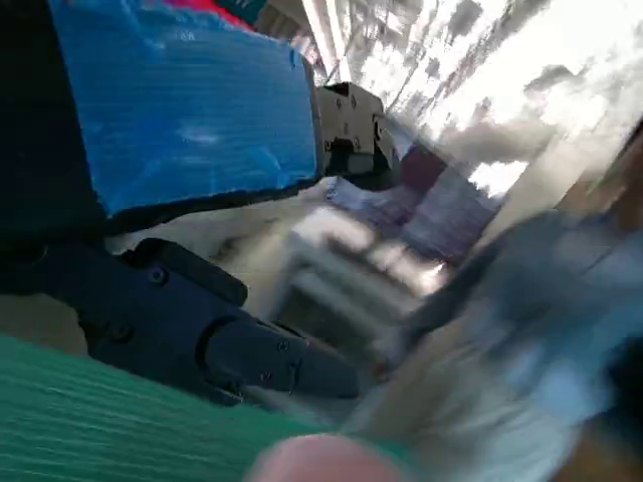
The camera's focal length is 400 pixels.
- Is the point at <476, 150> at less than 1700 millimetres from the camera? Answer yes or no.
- No.
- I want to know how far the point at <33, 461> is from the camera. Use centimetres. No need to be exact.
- 27 centimetres, roughly.
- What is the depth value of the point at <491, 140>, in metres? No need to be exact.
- Somewhere near 4.08 metres.
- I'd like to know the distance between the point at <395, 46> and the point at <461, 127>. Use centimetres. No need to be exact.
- 107 centimetres
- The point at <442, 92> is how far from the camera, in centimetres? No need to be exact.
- 401 centimetres from the camera.
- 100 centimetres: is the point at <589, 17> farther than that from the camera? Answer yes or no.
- Yes.
